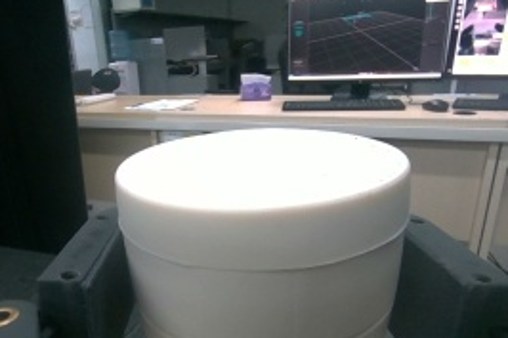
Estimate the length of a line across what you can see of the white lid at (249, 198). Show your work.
Actual size ≈ 5.0 cm
Edge pixels: (117, 198), (407, 198)
Apparent size = 407 - 117 = 290 px
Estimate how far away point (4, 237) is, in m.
1.411
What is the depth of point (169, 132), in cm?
164.3
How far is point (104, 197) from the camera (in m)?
1.864
